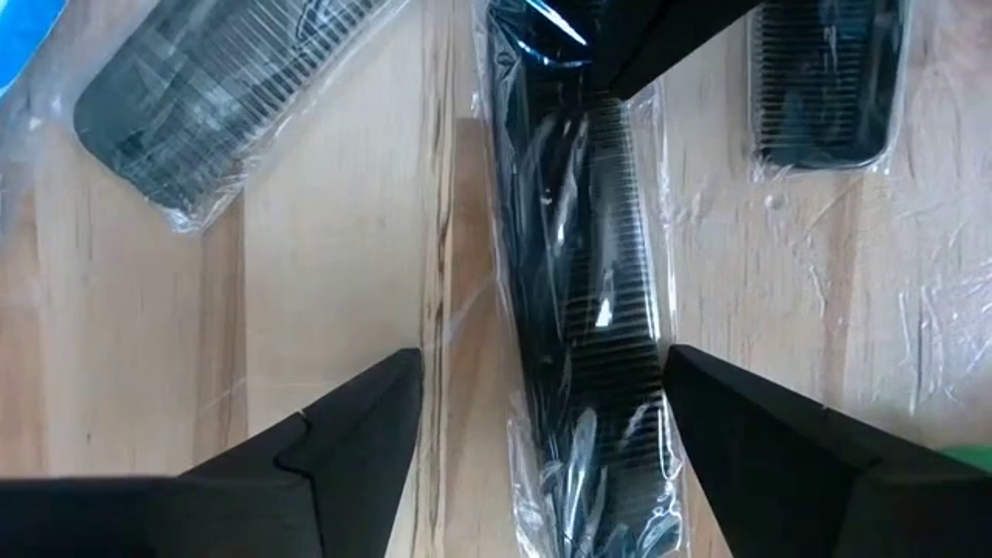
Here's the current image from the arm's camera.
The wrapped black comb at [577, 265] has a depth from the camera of 10.8 centimeters.
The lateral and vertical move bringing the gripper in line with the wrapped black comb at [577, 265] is 0.5 centimeters right and 2.1 centimeters up.
